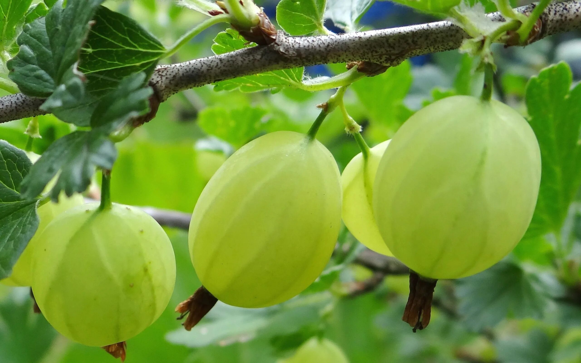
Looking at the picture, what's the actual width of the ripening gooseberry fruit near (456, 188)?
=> about 1.8cm
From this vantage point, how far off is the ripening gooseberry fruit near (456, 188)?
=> about 8.4cm
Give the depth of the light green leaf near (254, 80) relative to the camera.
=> about 10.8cm
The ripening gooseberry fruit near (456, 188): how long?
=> about 2.6cm
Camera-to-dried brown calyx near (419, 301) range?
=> about 9.4cm
